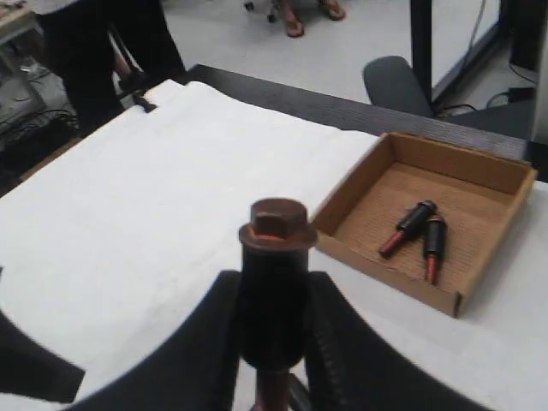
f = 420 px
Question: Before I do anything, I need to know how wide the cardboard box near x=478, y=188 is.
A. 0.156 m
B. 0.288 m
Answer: A

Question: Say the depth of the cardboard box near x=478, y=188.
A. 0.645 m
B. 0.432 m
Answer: B

